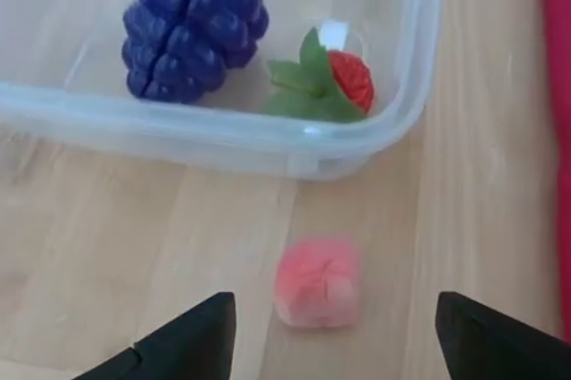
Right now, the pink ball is 2.0 centimeters from the gripper tips.
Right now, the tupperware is 20.2 centimeters from the gripper tips.
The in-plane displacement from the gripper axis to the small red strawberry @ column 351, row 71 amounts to 0.8 centimeters to the right and 6.0 centimeters up.
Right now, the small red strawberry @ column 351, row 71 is 9.1 centimeters from the gripper tips.
